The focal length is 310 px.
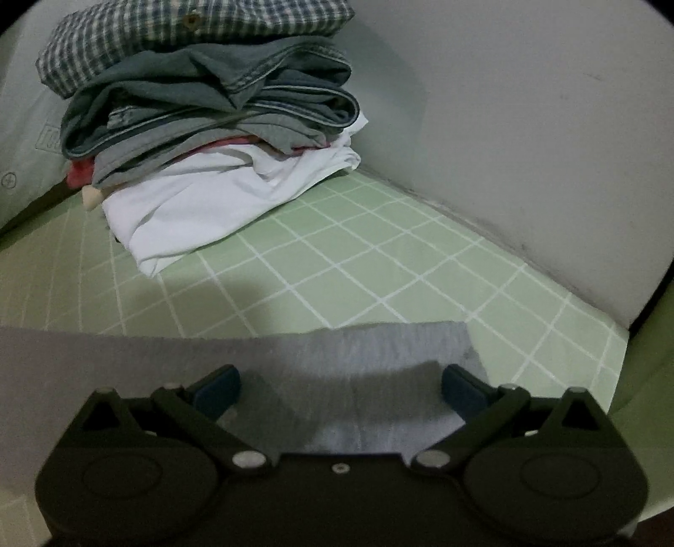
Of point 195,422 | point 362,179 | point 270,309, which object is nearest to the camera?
point 195,422

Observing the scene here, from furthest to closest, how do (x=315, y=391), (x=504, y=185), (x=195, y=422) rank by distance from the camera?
(x=504, y=185)
(x=315, y=391)
(x=195, y=422)

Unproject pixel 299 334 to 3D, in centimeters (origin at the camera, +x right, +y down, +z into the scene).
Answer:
(-2.5, 2.3, 17.8)

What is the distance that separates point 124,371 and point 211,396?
0.321 ft

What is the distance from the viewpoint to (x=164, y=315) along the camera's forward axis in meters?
0.186

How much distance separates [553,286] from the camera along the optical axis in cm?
21.5

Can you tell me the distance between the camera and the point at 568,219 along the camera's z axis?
0.195 meters

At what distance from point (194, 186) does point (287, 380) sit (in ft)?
0.564

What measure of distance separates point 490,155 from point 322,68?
0.522ft

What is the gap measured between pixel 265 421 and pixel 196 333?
0.076 m

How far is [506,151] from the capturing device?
0.214 meters

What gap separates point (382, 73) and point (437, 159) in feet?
0.370

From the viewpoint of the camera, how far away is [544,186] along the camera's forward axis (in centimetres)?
20.0

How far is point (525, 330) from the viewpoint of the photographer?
18.2 cm

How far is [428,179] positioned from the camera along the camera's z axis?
0.973ft

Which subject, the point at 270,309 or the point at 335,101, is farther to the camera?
the point at 335,101

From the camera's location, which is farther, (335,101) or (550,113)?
(335,101)

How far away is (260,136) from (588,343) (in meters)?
0.296

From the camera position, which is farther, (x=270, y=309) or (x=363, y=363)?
(x=270, y=309)

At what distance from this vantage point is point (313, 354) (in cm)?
16.7

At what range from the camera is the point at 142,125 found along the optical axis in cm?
17.2

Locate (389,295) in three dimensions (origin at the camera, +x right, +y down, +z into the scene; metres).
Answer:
(0.031, 0.001, 0.205)

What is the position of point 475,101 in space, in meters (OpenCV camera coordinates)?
(0.112, -0.163, 0.211)
